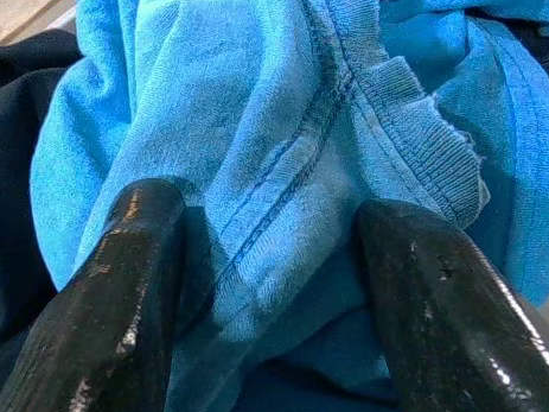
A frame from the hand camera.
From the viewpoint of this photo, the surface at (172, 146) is 100 mm away.
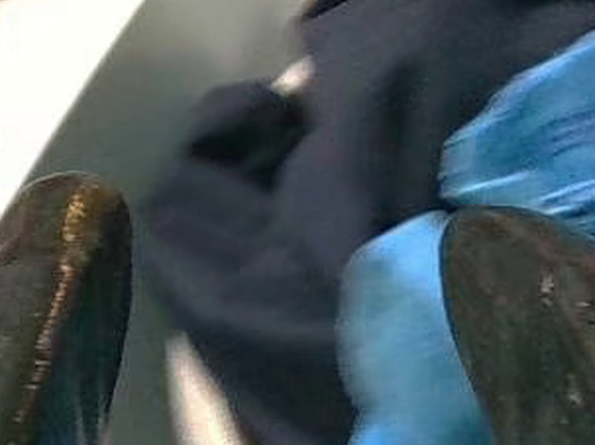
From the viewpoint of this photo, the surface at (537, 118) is 159 mm away.
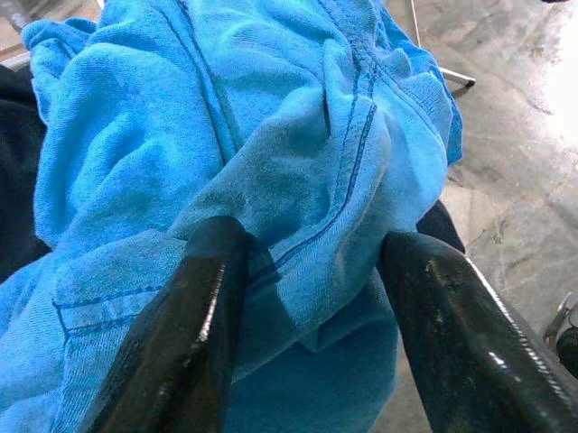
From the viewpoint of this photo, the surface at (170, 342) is 58 mm away.
